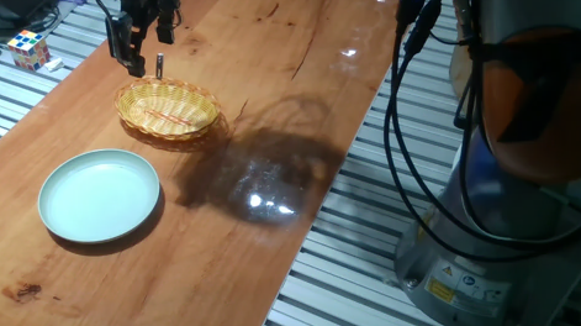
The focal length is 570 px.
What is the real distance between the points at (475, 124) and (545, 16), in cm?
12.0
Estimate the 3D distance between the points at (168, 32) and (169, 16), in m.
0.031
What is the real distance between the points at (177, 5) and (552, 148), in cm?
53.8
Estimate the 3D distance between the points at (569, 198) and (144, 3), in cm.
53.9
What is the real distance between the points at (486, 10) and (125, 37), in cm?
42.9
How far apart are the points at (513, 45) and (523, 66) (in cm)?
1.9
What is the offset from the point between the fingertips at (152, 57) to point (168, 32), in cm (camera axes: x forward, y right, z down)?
1.0, 2.3, -3.9
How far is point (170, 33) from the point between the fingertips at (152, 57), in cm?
4.6
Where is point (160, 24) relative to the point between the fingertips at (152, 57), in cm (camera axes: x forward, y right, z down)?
0.4, 1.2, -5.0
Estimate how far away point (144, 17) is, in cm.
74.9
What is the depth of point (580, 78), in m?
0.451
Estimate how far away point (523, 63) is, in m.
0.470
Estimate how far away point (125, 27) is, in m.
0.722
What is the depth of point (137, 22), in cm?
74.9
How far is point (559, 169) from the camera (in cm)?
48.5
